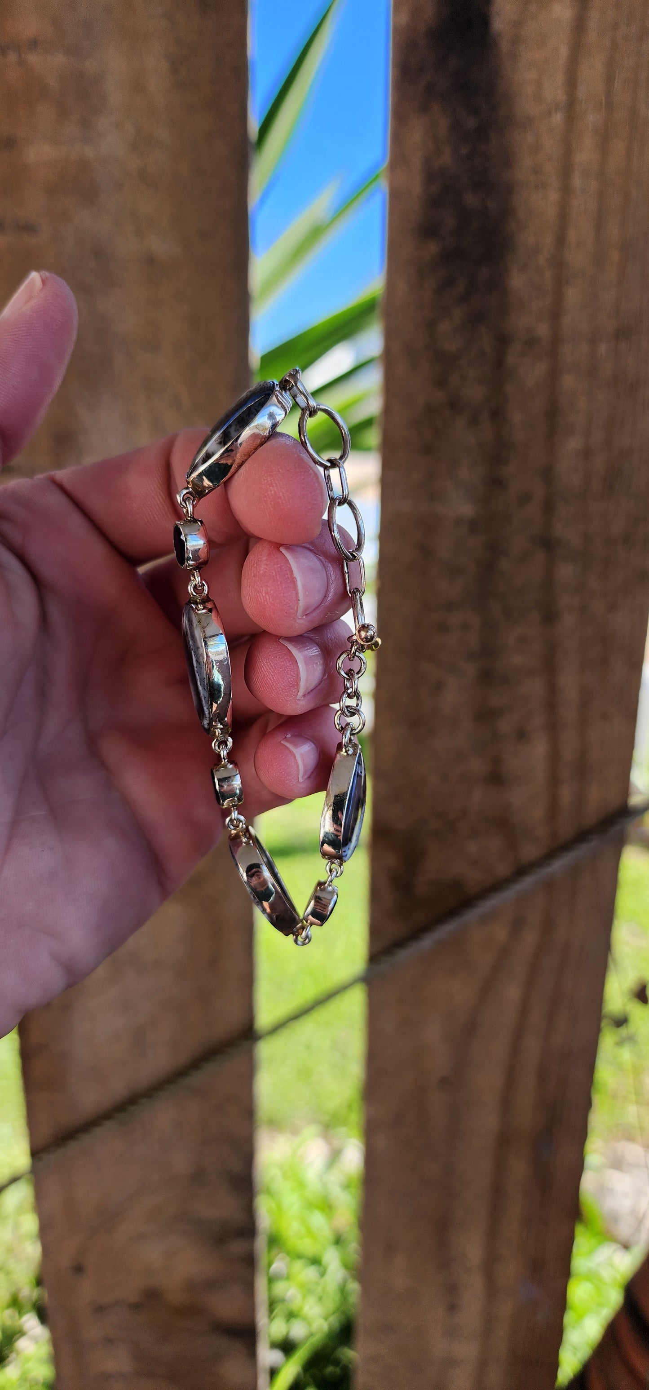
max dimension of the silver bezel setting located at x=207, y=665: 0.021 metres
d(the silver bezel setting located at x=207, y=665, the silver bracelet located at x=216, y=655): 0.002 metres
